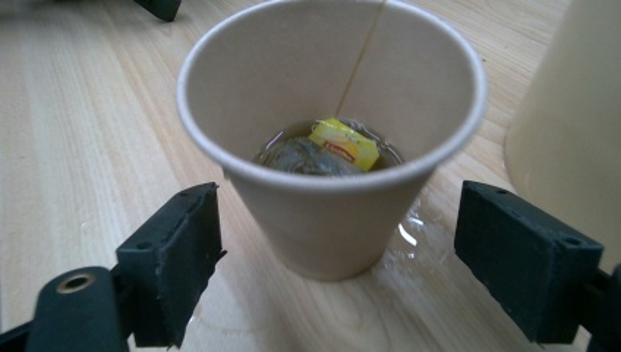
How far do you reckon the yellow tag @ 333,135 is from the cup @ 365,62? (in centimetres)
3.0 centimetres
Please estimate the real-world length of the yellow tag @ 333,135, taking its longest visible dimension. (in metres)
0.026 metres
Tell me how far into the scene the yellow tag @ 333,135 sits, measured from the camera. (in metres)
0.119 metres
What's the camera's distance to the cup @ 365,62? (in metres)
0.118 metres
